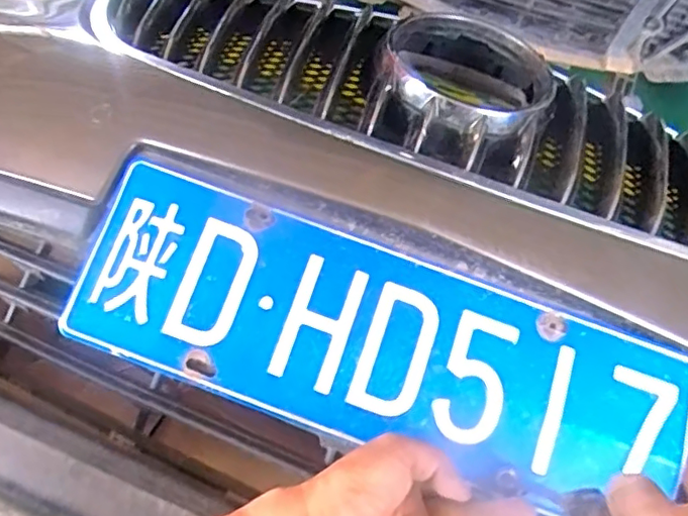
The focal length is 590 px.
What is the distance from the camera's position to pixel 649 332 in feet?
1.446

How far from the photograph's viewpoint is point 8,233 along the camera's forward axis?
0.488m

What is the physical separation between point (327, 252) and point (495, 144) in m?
0.188

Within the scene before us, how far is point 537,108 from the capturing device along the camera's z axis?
518 millimetres

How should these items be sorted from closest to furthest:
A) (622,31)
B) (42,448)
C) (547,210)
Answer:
(42,448) < (547,210) < (622,31)

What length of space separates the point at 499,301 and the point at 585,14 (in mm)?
669

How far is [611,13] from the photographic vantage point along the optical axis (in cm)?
89.4

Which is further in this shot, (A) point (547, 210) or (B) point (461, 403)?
(A) point (547, 210)

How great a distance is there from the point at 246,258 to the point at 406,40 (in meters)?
0.304

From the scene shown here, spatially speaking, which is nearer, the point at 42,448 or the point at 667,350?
the point at 42,448

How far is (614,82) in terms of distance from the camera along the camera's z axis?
3.134ft

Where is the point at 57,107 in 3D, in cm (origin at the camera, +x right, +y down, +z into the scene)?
(-29.3, -15.4, 57.4)

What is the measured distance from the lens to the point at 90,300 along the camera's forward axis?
407 mm

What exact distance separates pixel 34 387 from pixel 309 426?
228 mm

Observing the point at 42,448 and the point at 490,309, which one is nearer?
the point at 42,448

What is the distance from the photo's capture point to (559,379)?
0.422 metres

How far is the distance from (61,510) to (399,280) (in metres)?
0.265

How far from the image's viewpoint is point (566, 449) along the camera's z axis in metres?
0.412

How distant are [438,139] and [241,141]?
0.189 meters

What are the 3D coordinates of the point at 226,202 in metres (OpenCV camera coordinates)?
(-0.086, -0.041, 0.425)

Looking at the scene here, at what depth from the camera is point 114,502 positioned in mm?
358

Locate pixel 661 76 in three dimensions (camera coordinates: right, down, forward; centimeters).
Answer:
(56.5, -32.6, 107.9)

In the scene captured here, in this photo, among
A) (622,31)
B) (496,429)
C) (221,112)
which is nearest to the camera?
(496,429)
